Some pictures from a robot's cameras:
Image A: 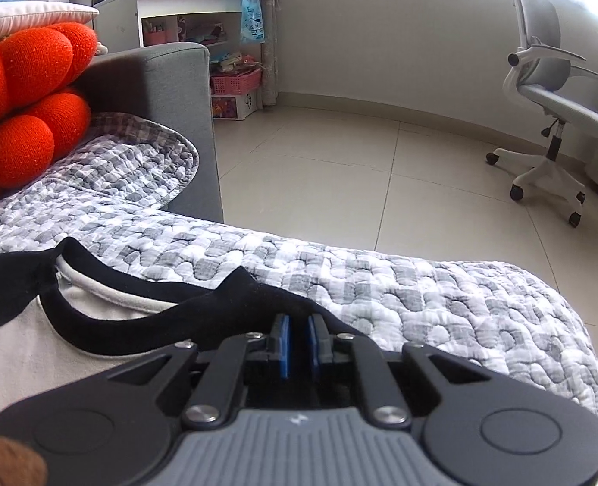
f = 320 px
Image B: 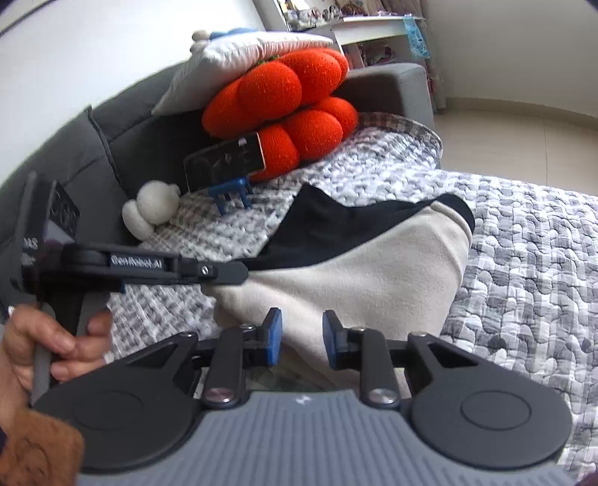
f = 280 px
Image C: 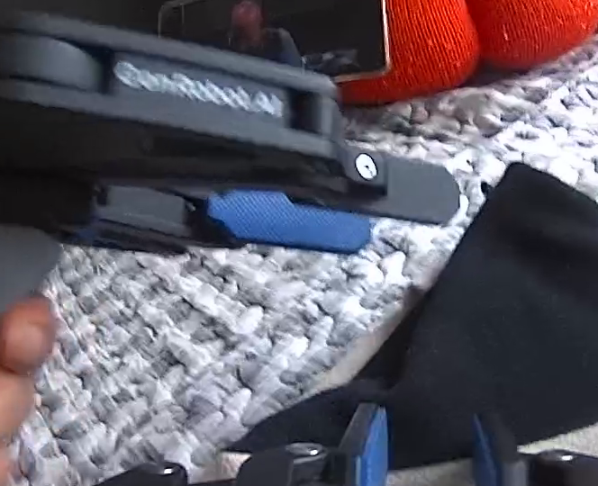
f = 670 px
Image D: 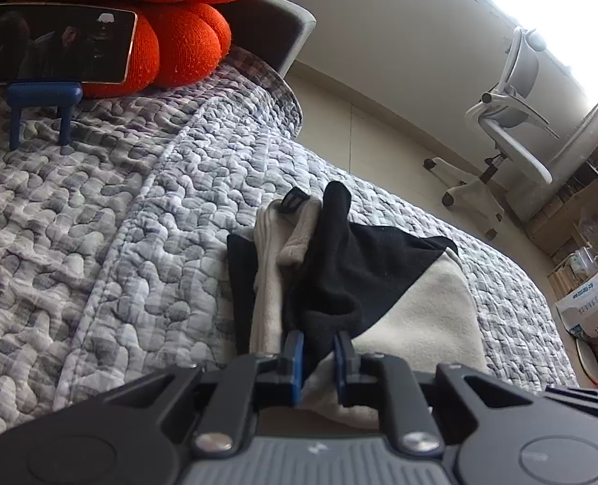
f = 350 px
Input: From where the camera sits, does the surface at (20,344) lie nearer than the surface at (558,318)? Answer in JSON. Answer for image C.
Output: {"estimate": true}
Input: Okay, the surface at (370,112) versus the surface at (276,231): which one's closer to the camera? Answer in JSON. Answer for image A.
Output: {"estimate": "surface at (276,231)"}
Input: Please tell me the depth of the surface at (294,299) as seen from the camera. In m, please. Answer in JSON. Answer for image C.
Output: {"estimate_m": 0.340}
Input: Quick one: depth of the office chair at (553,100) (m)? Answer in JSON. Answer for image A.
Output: {"estimate_m": 0.886}
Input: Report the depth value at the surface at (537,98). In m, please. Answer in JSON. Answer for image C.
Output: {"estimate_m": 0.434}
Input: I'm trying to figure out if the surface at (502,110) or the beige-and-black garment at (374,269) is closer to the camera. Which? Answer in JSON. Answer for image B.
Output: {"estimate": "beige-and-black garment at (374,269)"}
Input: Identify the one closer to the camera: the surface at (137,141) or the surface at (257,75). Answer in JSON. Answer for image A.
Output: {"estimate": "surface at (137,141)"}
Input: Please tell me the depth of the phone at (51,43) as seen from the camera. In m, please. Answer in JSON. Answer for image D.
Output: {"estimate_m": 0.217}
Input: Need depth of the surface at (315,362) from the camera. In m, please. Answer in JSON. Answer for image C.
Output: {"estimate_m": 0.276}
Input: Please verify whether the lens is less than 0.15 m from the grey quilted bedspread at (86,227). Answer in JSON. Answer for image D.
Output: {"estimate": false}
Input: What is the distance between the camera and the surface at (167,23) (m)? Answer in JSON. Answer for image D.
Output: {"estimate_m": 0.352}
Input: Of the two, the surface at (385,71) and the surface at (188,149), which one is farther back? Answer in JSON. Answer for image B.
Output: {"estimate": "surface at (188,149)"}
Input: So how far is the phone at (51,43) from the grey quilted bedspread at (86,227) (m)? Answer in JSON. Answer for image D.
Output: {"estimate_m": 0.178}
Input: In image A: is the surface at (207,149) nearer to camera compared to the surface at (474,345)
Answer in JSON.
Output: {"estimate": false}
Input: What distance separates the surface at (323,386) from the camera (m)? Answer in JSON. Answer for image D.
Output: {"estimate_m": 0.136}
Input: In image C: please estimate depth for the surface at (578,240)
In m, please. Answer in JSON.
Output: {"estimate_m": 0.199}
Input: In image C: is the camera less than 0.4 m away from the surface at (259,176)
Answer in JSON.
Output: {"estimate": true}
